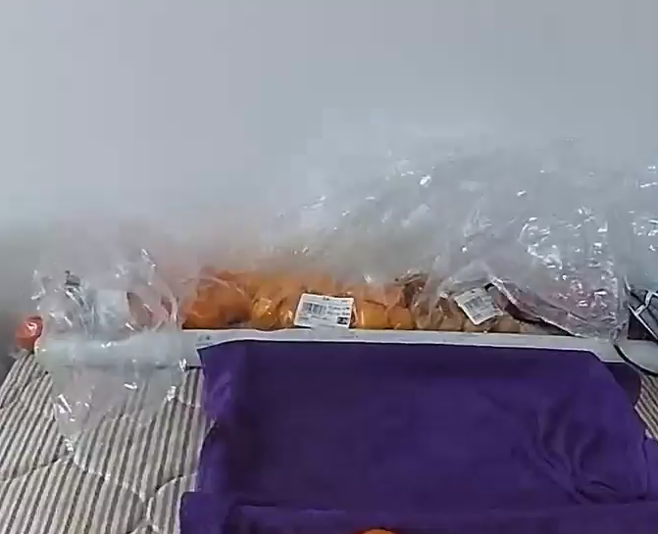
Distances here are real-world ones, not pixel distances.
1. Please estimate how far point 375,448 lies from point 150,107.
I get 42.6 centimeters.
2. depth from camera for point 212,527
I'd say 33.0 centimeters.
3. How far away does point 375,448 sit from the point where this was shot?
Looks like 44.7 centimeters.
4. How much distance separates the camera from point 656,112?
It's 66.1 centimeters away.
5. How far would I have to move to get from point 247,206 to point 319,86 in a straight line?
Roughly 15.3 centimeters in a straight line.
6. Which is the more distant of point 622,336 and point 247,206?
Point 247,206 is farther.
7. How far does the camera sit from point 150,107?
Depth: 61.9 centimeters.
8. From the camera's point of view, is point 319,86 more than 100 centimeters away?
no
